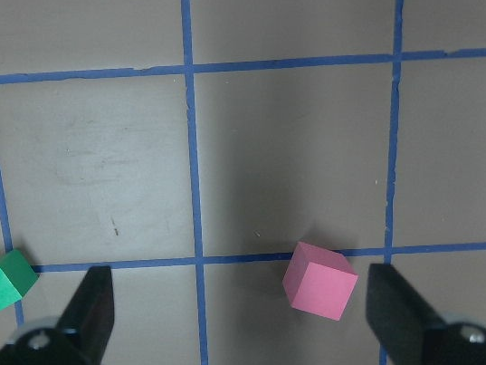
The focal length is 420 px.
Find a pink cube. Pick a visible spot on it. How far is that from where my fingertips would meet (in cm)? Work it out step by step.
Where the fingertips would meet: pixel (239, 272), depth ~ 15.9 cm
Pink cube: pixel (319, 280), depth ~ 47.0 cm
Forward = object depth - fingertip depth = 47.0 - 15.9 = 31.1 cm
Right of the fingertips ~ 11.2 cm
Down from the fingertips ~ 8.4 cm
Straight-line distance = sqrt(forward**2 + right**2 + down**2) = sqrt(31.1**2 + 11.2**2 + 8.4**2) = 34.1 cm
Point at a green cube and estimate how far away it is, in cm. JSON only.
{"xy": [4, 282], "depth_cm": 48.0}
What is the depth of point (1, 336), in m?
0.55
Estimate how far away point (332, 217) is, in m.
0.52
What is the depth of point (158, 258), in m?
0.53
